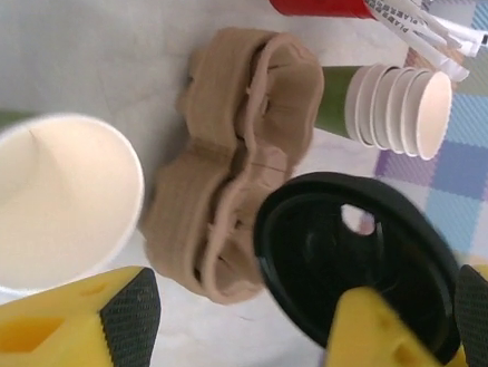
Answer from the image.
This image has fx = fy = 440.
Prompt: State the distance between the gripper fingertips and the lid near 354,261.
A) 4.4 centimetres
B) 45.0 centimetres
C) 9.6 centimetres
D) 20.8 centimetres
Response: C

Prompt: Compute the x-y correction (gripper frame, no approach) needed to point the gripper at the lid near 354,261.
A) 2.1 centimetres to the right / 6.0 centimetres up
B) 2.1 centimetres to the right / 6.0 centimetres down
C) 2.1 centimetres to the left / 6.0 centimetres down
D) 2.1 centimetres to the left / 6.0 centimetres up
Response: B

